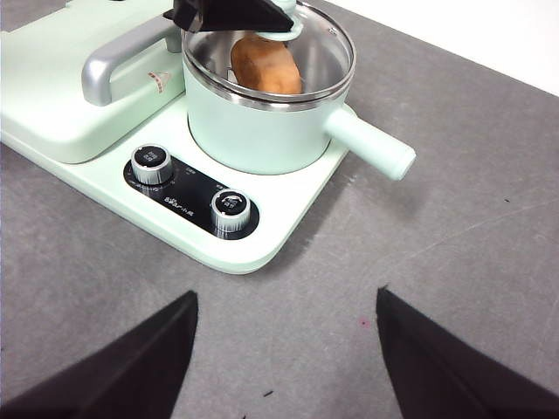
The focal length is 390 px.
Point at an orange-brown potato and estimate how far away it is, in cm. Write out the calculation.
Pixel: (265, 65)
Opposite edges: (230, 56), (299, 72)
Size in the image = sqrt((299 - 230)**2 + (72 - 56)**2) = 71 px
Real size ~ 7.1 cm
Depth = focal length * real size / size in the image = 390 * 7.1 / 71 = 39.0 cm
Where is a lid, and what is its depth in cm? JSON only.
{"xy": [327, 52], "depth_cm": 38.4}
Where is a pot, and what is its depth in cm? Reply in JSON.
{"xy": [263, 121], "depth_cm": 32.8}
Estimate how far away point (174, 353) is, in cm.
10.1
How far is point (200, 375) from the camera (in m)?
0.320
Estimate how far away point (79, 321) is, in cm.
33.0
